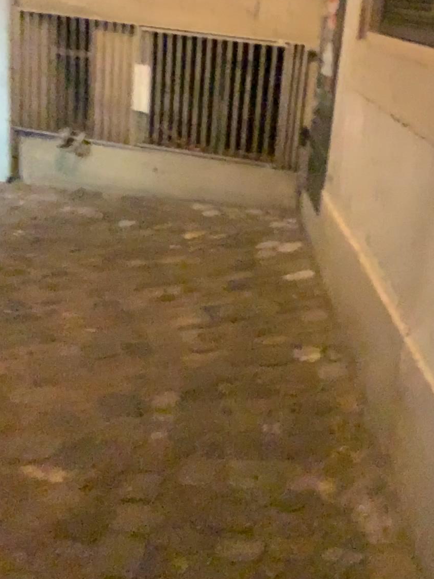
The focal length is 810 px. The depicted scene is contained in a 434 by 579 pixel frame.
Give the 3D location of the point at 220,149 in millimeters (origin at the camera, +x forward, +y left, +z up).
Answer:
(3940, -16, 679)

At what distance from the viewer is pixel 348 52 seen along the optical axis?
2733 millimetres

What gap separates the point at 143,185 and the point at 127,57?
0.63 meters

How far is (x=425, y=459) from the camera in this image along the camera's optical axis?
1.56 m

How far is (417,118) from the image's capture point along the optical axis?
1.79 m

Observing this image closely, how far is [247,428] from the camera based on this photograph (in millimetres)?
2122

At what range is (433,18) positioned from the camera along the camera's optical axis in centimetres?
195

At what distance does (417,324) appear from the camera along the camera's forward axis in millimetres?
1727

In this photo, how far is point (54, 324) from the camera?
2.63 meters

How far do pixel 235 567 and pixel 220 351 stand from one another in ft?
3.06

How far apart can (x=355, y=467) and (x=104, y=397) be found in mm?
698

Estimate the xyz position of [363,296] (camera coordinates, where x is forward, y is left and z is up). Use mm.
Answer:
(2175, -394, -21)

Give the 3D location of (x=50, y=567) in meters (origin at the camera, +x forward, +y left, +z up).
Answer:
(1.64, 0.32, -0.53)

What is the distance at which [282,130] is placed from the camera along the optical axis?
379cm

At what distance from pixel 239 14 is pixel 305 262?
1.28m

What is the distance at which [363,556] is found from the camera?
168cm
